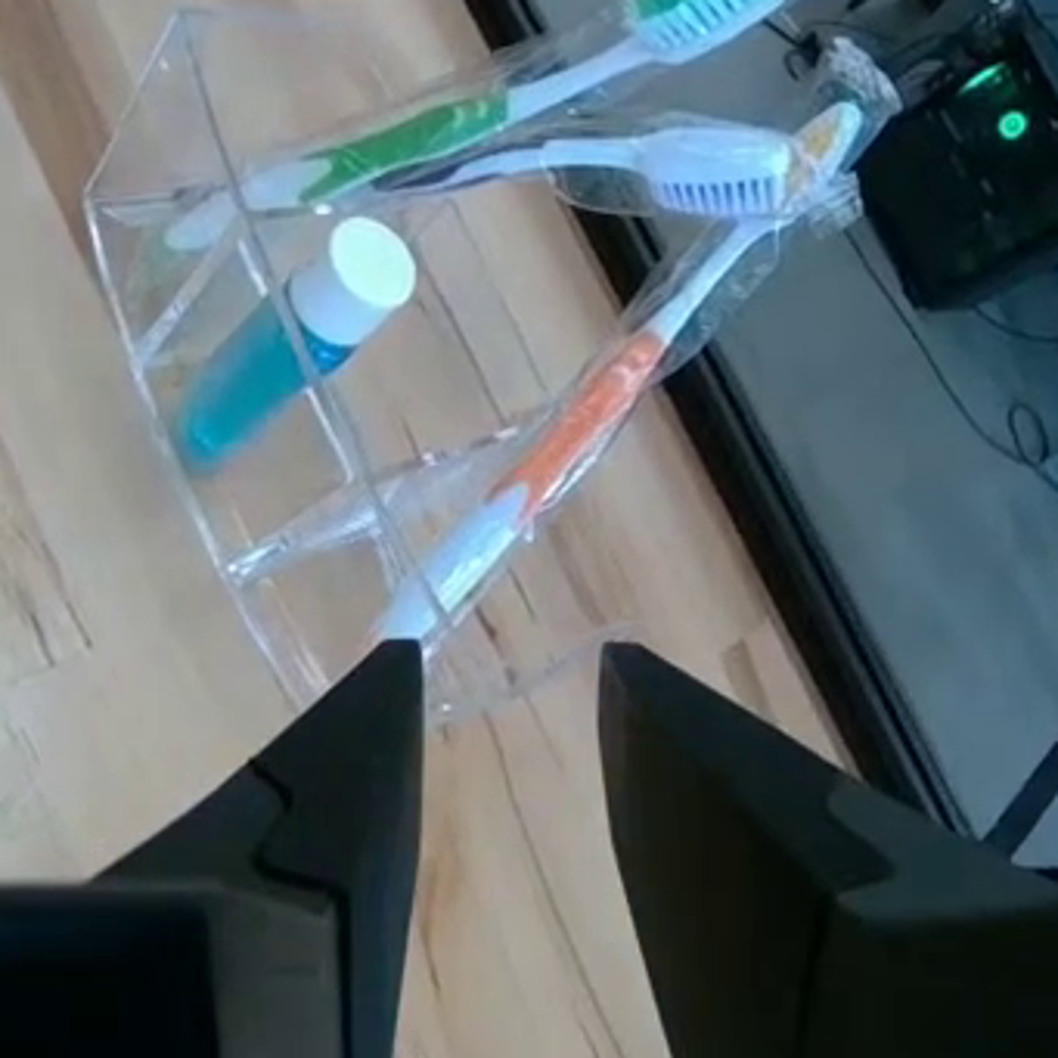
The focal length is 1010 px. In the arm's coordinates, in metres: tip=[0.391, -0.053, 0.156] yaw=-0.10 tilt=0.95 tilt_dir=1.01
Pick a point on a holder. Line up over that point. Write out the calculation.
Holder: pixel (324, 510)
Going straight down, the gripper lands at: (78, 853)
Gap right in the picture ≈ 0.059 m
Gap up in the picture ≈ 0.105 m
Picture right, in the arm's axes = (cos(yaw), sin(yaw)) = (cos(-0.10), sin(-0.10)) = (0.995, -0.100)
Picture up, in the arm's axes = (-sin(yaw), cos(yaw)) = (0.100, 0.995)
Move = gap right · picture right + gap up · picture up = 0.059 · (0.995, -0.100) + 0.105 · (0.100, 0.995) = (0.069, 0.099) m
Target = tip + move = (0.391, -0.053) + (0.069, 0.099) = (0.460, 0.046) m
Length of the move = √(0.069² + 0.099²) = 0.121 m
Lined up to begin with (within 0.02 m)? 0.121 ≥ 0.02, so no
